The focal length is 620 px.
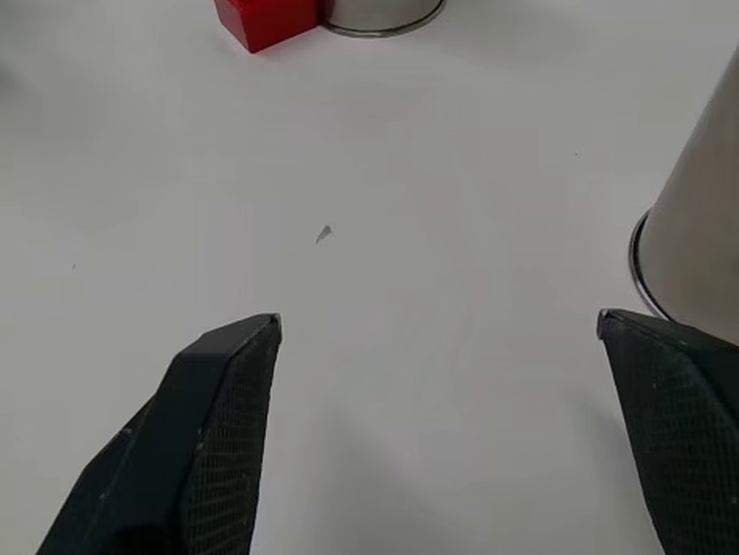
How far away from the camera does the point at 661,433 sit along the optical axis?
0.080 m

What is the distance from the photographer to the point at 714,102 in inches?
5.24

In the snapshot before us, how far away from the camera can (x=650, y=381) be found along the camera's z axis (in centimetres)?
8.5

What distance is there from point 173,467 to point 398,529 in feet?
0.222

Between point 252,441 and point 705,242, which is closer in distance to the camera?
point 252,441

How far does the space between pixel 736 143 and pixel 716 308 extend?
0.142 ft

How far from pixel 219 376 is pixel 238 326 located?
0.020 metres

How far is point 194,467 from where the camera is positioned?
63 millimetres

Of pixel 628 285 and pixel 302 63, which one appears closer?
pixel 628 285

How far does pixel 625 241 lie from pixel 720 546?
0.127 metres

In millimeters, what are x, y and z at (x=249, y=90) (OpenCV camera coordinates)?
(-46, -72, 240)

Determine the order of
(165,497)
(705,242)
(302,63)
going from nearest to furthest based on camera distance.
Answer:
(165,497) < (705,242) < (302,63)

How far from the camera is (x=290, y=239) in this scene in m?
0.188

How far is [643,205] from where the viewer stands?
0.613 feet

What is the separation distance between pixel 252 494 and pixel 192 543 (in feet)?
0.069

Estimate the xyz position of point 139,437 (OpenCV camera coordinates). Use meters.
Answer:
(-0.024, 0.017, 0.066)

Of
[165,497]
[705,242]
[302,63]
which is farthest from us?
[302,63]

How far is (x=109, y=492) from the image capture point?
6.1 centimetres

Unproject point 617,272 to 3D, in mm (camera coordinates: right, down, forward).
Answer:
(70, -1, 173)

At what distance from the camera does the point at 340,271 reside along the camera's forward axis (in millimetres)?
178

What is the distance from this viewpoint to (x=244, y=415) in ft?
0.259

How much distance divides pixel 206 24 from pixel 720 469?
0.264 meters
